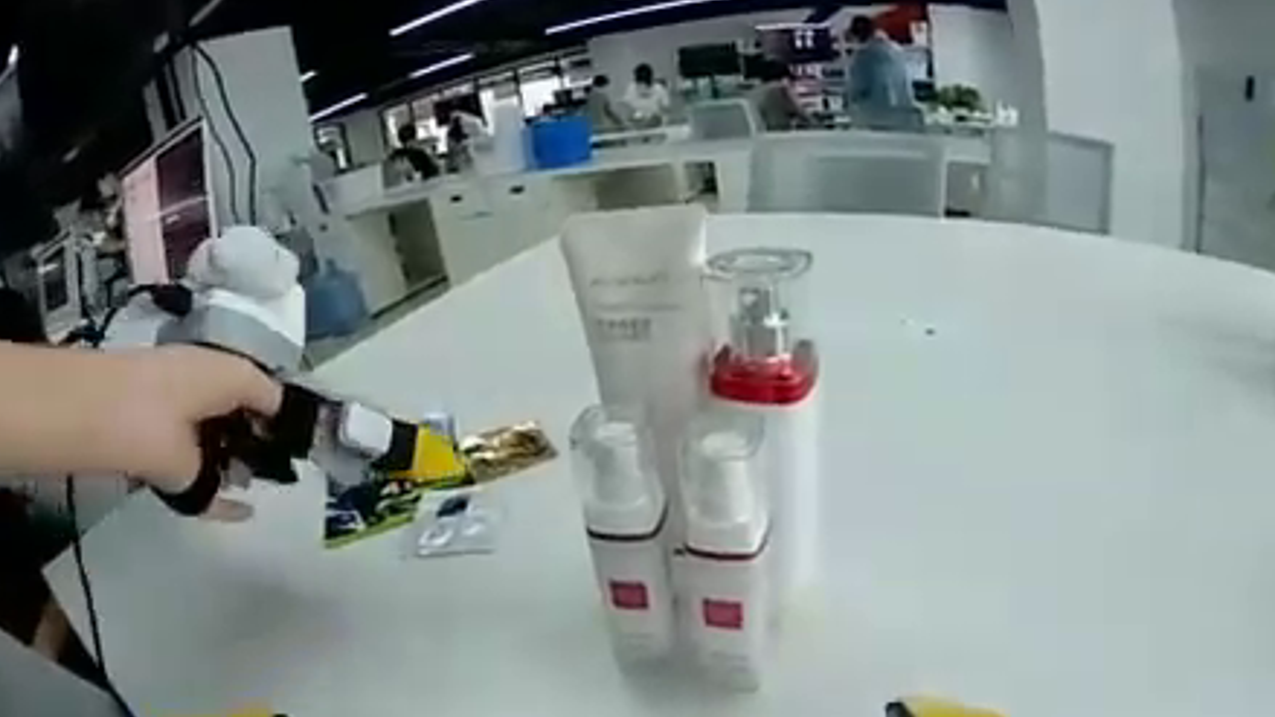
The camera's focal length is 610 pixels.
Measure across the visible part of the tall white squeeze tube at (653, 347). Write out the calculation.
Actual size ≈ 4.7 cm
Edge pixels: (590, 349), (706, 347)
Size in pixels = √((706 − 590)² + (349 − 347)²) = 116 px
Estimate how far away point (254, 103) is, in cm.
355.9
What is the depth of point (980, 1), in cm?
353.1
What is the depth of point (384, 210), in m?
3.565
